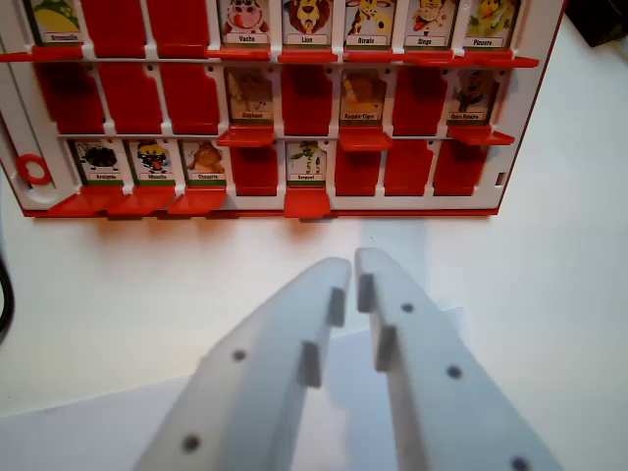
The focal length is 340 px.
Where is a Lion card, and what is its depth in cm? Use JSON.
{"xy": [306, 17], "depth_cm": 17.2}
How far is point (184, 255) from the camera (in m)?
0.224
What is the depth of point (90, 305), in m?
0.213
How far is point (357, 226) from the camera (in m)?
0.234
